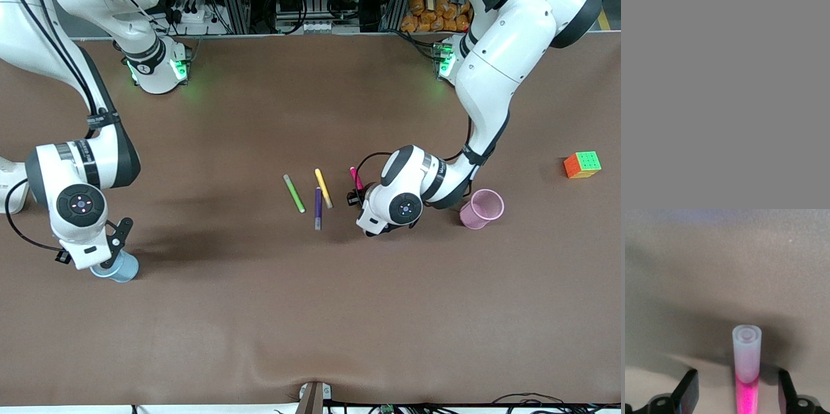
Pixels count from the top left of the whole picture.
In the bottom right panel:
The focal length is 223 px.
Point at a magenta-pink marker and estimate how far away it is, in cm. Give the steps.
Pixel: (748, 397)
Edge pixels: (735, 383), (758, 383)
Apparent size = 758 - 735 = 23 px
Actual size ≈ 1.4 cm
Depth = focal length × actual size / apparent size = 223 × 1.4 / 23 = 13.6 cm
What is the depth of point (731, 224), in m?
0.084
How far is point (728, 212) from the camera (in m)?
0.081
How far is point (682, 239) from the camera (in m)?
0.089
